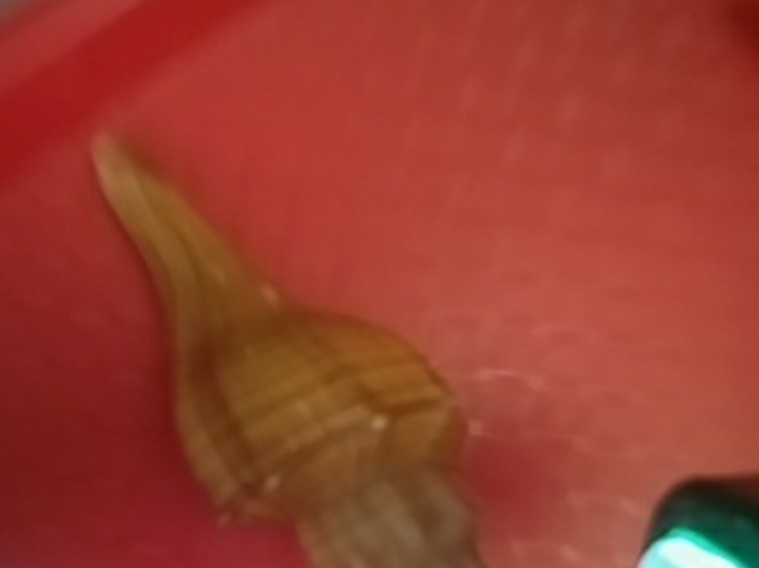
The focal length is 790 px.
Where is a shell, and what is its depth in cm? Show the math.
Pixel: (304, 414)
Endpoints: (210, 498), (337, 316)
Size in pixels = √((337 - 210)² + (498 - 316)²) = 222 px
Actual size ≈ 2.7 cm
Distance = focal length × actual size / size in pixels = 790 × 2.7 / 222 = 9.6 cm
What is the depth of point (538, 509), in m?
0.114
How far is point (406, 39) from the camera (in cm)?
12.4
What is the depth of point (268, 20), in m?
0.124
